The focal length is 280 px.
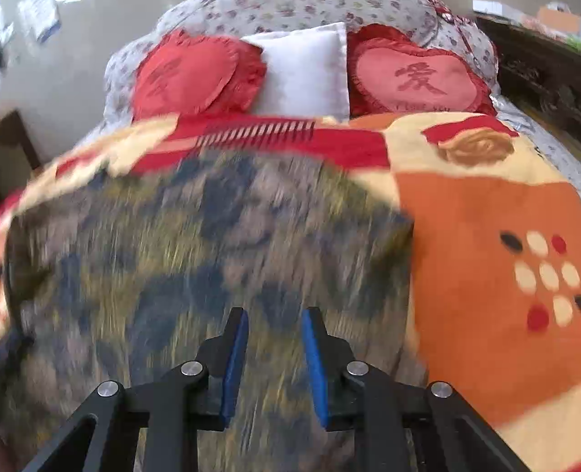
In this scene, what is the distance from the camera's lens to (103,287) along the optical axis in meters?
0.20

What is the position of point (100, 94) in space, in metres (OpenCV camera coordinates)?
(-0.895, -0.693, 0.983)

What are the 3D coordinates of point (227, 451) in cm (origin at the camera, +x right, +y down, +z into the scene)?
(-3.6, 12.9, 12.7)

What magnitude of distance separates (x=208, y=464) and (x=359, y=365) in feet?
0.42

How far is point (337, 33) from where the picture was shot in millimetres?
590

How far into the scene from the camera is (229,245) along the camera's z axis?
0.643 ft

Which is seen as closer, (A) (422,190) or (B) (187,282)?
(B) (187,282)

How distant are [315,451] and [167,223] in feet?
0.67

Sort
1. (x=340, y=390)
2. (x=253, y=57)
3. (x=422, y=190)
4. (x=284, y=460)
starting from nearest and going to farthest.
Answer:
(x=340, y=390), (x=284, y=460), (x=422, y=190), (x=253, y=57)

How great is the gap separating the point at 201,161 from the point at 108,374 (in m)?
0.22

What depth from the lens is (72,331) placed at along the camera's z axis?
0.607 ft

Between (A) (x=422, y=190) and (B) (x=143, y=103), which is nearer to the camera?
(A) (x=422, y=190)

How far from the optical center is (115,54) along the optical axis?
679 mm

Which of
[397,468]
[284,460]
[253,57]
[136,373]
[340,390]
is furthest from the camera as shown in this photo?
[253,57]

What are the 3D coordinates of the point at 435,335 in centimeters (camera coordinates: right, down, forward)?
(9.8, 6.6, 16.1)

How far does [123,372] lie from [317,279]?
0.520 ft

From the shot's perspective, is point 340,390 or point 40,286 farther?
point 40,286

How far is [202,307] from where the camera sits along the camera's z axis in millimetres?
174

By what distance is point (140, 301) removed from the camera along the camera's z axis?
18.7 centimetres

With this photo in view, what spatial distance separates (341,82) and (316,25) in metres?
0.21

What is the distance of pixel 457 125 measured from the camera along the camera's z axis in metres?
0.36

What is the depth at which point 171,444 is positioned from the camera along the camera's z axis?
1.77 inches

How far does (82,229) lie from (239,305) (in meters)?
0.20
